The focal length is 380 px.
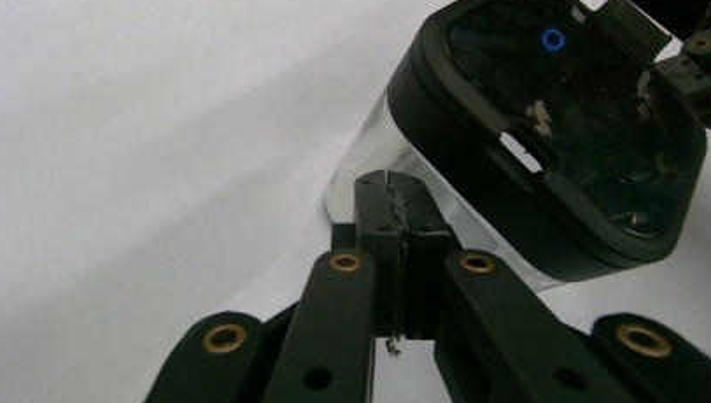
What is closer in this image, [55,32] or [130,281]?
[130,281]

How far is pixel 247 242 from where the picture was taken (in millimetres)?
137

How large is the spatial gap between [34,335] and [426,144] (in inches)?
4.72

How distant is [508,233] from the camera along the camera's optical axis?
8.7 centimetres

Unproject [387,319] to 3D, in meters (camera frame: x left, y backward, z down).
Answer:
(-0.007, -0.081, 0.025)

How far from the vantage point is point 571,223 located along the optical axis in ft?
0.255

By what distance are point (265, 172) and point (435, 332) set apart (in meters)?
0.096

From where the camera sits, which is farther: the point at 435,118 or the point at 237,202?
the point at 237,202

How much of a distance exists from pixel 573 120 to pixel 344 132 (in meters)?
0.104

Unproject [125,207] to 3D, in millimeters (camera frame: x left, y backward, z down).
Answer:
(79, -128, 2)

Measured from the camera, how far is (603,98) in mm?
96

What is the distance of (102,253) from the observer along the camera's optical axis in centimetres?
11.9

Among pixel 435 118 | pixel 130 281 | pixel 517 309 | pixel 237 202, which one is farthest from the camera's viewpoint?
pixel 237 202

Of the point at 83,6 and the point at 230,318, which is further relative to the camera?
the point at 83,6

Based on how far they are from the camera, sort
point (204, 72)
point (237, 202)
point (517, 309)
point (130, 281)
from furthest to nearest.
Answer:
point (204, 72) → point (237, 202) → point (130, 281) → point (517, 309)

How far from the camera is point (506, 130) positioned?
0.264 ft

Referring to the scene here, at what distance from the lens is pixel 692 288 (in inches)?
8.32

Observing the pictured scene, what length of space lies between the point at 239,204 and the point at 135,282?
1.69 inches

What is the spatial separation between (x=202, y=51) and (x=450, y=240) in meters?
0.145

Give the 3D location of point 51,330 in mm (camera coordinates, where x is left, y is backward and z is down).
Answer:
(87, -107, 37)

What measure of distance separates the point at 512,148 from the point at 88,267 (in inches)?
4.97

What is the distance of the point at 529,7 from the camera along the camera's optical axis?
0.104 meters

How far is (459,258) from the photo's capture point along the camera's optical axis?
7.5 centimetres
